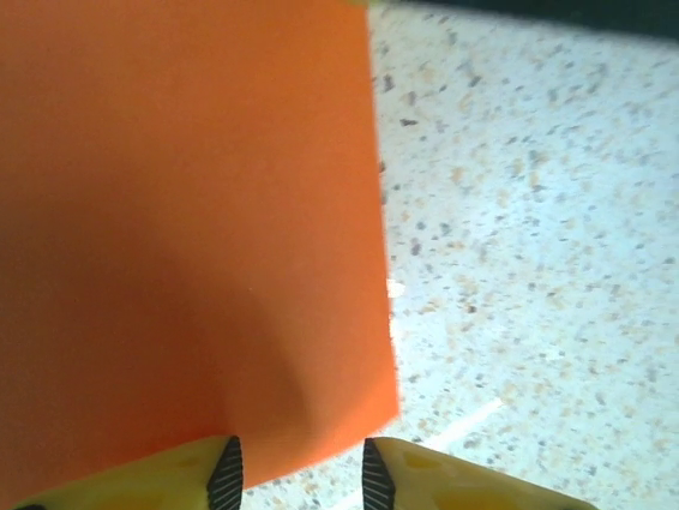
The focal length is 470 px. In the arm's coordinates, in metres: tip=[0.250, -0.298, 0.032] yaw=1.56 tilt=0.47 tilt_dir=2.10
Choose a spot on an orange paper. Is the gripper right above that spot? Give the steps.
Orange paper: at (149, 264)
Going straight down, the gripper lands at: (263, 405)
Gap right in the picture ≈ -0.024 m
Gap up in the picture ≈ 0.037 m
Picture right, in the arm's axes = (cos(yaw), sin(yaw)) = (cos(1.56), sin(1.56)) = (0.011, 1.000)
Picture up, in the arm's axes = (-sin(yaw), cos(yaw)) = (-1.000, 0.011)
Move = gap right × picture right + gap up × picture up = -0.024 × (0.011, 1.000) + 0.037 × (-1.000, 0.011) = (-0.037, -0.024) m
Goal = tip + move = (0.250, -0.298) + (-0.037, -0.024) = (0.213, -0.322) m
Length of the move = √((-0.037)² + (-0.024)²) = 0.044 m
Lined up (within 0.02 m)? 0.044 ≥ 0.02, so no
